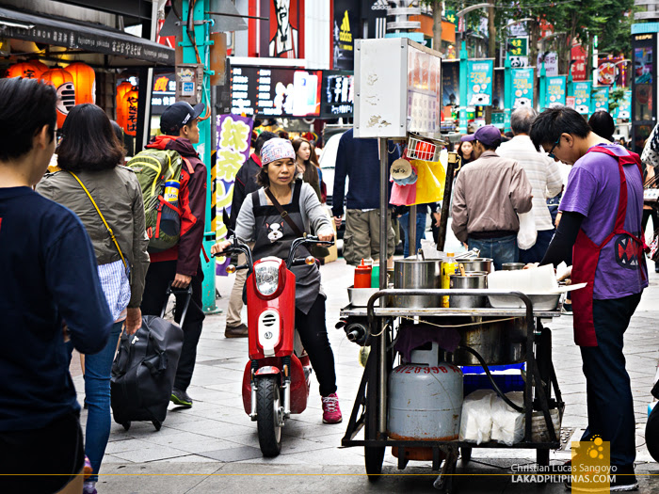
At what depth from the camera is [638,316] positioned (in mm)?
20906

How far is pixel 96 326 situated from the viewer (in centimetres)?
525

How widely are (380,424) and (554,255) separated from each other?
3.84 feet

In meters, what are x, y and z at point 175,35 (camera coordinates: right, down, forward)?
(-1.73, -2.39, 21.59)

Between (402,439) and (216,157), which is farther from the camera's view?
(216,157)

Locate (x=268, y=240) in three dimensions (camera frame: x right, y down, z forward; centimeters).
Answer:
(-38, -4, 1209)

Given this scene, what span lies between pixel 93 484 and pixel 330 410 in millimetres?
3590

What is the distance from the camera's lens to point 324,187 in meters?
28.2

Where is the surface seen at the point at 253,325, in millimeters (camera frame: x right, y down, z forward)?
(-436, 450, 11023)

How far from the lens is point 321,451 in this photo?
36.4 feet

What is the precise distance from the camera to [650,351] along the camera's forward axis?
16891mm

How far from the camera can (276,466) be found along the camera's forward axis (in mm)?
10523

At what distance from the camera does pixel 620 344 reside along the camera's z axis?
30.7 ft

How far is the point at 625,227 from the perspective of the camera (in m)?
9.31

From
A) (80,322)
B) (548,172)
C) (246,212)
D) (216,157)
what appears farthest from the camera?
(216,157)

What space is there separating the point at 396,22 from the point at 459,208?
30.7 m

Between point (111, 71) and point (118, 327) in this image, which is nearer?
point (118, 327)

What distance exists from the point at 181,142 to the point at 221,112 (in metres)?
11.5

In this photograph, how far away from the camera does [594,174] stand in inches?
364

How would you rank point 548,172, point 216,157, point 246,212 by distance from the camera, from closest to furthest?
point 246,212 → point 548,172 → point 216,157

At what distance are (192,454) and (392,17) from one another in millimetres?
40361

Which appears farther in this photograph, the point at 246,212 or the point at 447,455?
the point at 246,212

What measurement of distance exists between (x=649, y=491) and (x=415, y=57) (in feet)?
8.21
